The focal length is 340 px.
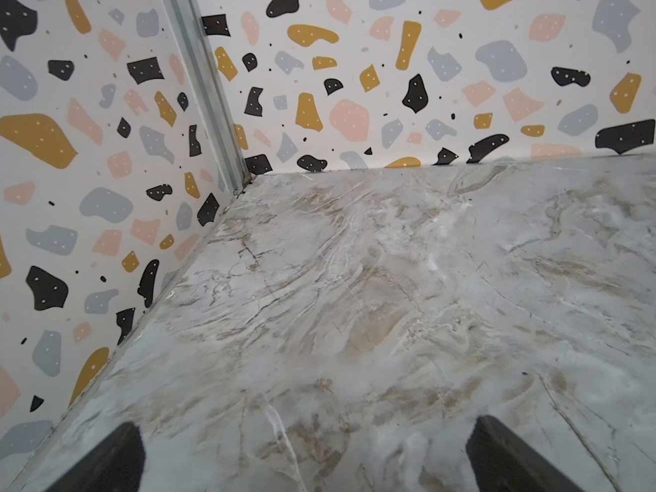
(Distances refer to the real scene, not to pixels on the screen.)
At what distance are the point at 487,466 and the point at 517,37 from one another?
440mm

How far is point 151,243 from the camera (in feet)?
1.279

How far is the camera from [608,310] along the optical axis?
0.823 ft

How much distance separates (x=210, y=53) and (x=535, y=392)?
0.500 metres

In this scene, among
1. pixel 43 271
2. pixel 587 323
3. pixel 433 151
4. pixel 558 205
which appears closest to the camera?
pixel 587 323

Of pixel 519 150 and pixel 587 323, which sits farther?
pixel 519 150

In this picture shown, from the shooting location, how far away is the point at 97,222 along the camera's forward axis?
324 mm

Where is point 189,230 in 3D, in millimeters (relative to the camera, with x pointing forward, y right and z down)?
(453, -192, -20)

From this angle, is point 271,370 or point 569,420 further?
point 271,370

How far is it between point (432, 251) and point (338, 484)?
0.201 meters

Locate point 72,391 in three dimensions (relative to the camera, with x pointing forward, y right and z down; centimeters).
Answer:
(30.4, -24.2, 12.8)

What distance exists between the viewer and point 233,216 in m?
0.426

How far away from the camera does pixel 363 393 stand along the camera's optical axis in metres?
0.226

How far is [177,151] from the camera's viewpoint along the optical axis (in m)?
0.426

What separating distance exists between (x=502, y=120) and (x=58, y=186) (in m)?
0.498

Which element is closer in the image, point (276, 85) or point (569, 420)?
point (569, 420)

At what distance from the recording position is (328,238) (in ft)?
1.180

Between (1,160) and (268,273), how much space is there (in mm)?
231

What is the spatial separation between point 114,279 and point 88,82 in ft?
0.605

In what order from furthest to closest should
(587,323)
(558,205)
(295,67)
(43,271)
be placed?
(295,67) > (558,205) > (43,271) > (587,323)

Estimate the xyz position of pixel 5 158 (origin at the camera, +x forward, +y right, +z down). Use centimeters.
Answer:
(24.9, -25.6, -6.5)

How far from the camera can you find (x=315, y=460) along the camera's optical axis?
0.199m

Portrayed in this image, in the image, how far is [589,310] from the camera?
0.253 m
